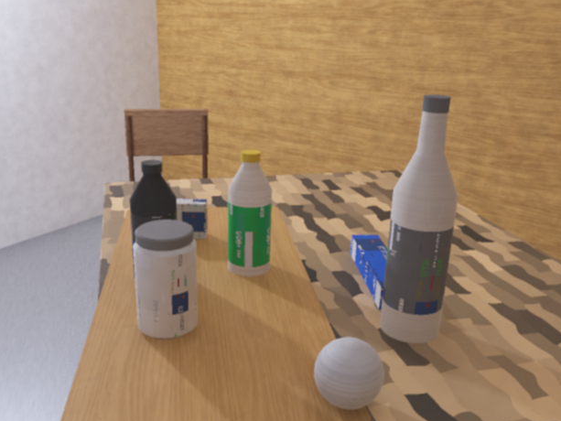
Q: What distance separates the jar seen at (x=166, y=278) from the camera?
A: 66 cm
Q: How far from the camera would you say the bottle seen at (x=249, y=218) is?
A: 84 cm
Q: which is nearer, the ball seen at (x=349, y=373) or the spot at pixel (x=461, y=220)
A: the ball seen at (x=349, y=373)
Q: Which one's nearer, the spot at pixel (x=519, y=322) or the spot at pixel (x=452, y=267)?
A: the spot at pixel (x=519, y=322)
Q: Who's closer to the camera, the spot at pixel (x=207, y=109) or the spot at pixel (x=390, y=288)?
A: the spot at pixel (x=390, y=288)
